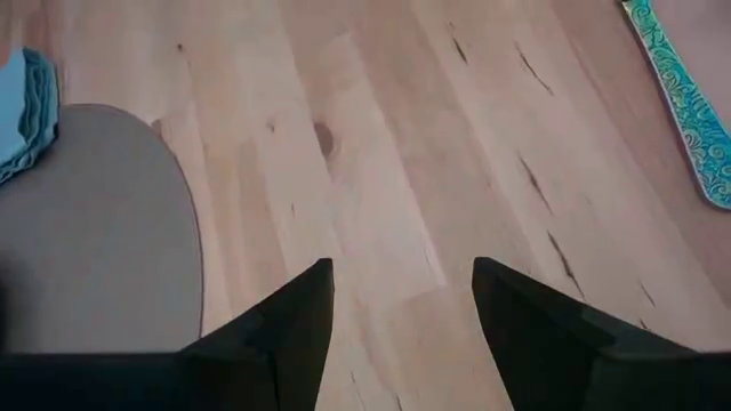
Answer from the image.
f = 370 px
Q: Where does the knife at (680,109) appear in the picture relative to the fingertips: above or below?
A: In the picture, the knife at (680,109) is above the fingertips.
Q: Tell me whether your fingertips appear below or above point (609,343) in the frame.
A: In the frame, the fingertips are above point (609,343).
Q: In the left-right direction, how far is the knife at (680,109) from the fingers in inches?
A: About 5.4 in right.
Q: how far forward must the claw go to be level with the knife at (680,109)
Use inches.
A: 3.3 in forward.
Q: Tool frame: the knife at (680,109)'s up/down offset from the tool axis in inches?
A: Around 1.5 in up, I think.
